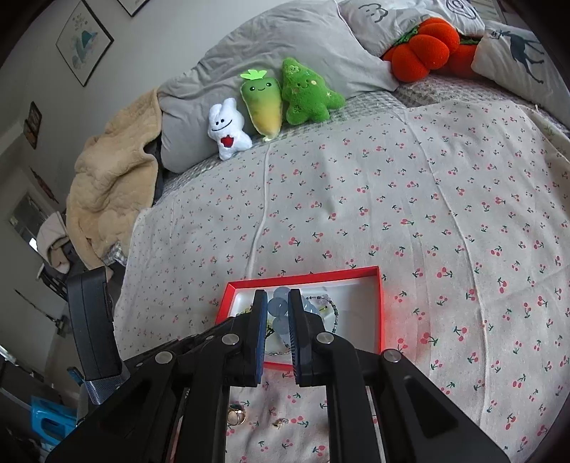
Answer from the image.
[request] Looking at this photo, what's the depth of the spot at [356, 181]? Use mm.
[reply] About 326 mm
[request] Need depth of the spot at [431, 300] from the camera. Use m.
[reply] About 0.183 m
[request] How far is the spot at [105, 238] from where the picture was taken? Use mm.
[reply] About 875 mm
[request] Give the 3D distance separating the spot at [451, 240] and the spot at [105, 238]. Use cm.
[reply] About 129.5 cm
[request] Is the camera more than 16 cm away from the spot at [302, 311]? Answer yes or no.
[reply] No
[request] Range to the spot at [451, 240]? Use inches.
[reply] About 7.9 in
